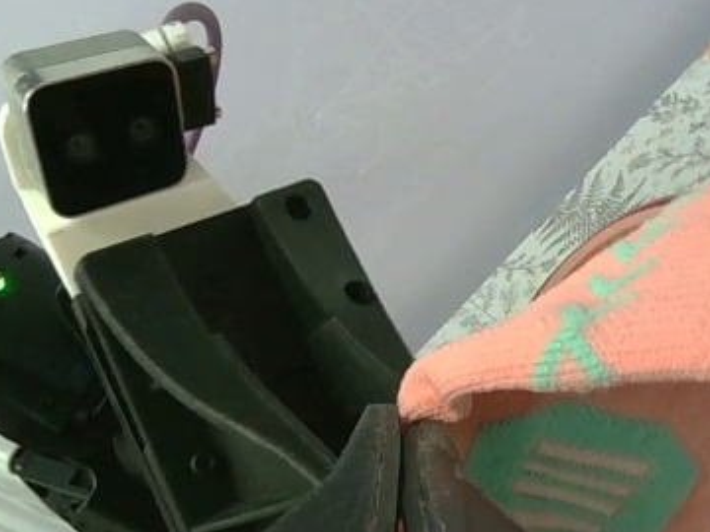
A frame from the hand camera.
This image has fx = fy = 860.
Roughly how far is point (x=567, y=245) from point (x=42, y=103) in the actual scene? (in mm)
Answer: Approximately 566 mm.
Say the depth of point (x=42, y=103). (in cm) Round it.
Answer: Point (x=42, y=103) sits about 23 cm away.
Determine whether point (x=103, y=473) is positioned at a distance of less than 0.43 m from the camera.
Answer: Yes
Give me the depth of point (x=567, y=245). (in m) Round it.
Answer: It's 0.73 m away.
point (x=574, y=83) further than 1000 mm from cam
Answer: No
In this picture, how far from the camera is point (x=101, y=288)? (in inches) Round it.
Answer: Maybe 9 in.
